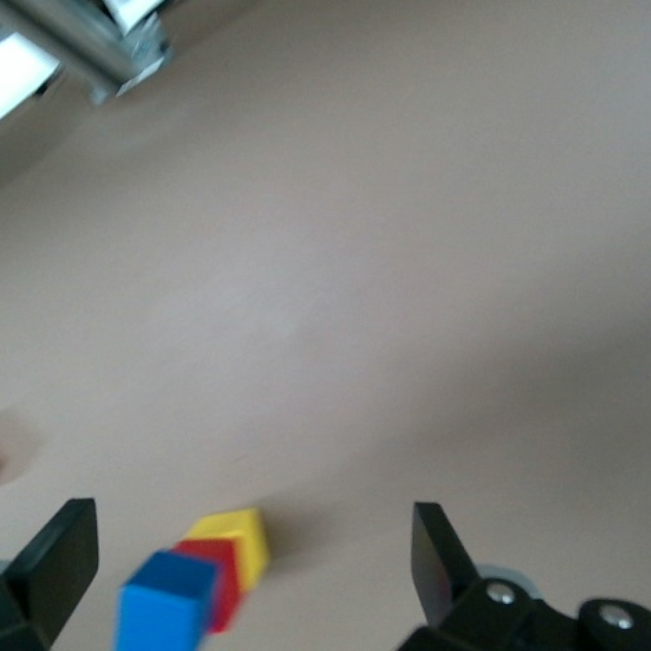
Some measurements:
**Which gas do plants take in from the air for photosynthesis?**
Carbon dioxide

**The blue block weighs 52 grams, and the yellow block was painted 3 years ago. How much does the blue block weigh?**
52 grams

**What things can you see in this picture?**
There are blue, red and yellow blocks, black gripper jaws, and a silvery metal bar in the top left corner.

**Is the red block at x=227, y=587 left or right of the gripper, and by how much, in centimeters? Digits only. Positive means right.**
-3.5

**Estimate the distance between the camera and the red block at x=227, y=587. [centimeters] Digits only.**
37.3

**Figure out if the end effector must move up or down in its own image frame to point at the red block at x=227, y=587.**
down

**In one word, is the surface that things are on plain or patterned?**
Plain

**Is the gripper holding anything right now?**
No, its black jaws are open with nothing gripped between them.

